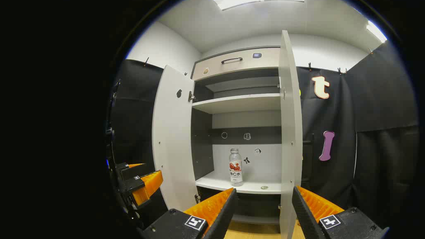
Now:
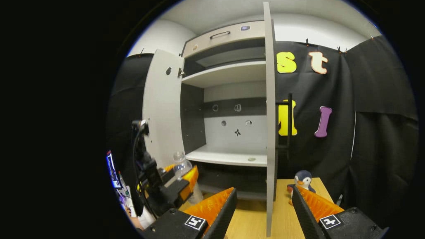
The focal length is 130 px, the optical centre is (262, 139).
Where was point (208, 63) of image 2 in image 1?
[217, 89]
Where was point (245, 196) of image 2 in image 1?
[256, 221]
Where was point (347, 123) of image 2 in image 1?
[349, 145]
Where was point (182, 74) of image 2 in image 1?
[193, 99]
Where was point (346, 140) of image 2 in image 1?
[349, 161]
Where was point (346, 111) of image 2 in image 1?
[348, 133]
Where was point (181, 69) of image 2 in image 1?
[191, 93]
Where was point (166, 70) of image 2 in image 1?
[176, 92]
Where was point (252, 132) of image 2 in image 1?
[262, 161]
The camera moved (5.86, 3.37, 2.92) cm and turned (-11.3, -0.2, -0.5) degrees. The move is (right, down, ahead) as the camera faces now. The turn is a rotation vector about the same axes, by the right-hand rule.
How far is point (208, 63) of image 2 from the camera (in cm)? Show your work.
Same point in image 1: (217, 89)
Lens distortion: too large to triangulate
Estimated depth ≈ 66.2 cm
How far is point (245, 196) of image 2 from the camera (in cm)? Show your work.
Same point in image 1: (256, 221)
Lens distortion: too large to triangulate
Estimated depth ≈ 59.7 cm
